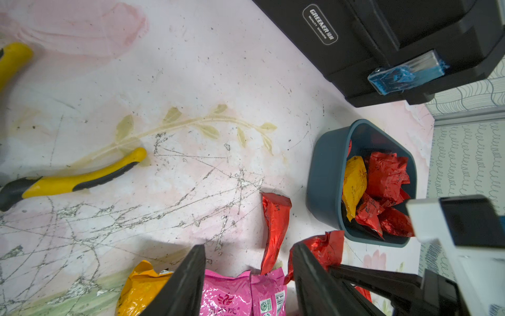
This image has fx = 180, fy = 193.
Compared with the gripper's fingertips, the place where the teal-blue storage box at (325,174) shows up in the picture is higher.
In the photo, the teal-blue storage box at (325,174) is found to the right of the gripper.
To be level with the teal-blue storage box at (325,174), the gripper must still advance 6 inches.
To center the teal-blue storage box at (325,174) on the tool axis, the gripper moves 4 inches to the right and 2 inches down.
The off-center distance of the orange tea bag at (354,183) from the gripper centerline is 7 inches to the right.
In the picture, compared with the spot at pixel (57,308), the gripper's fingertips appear higher.
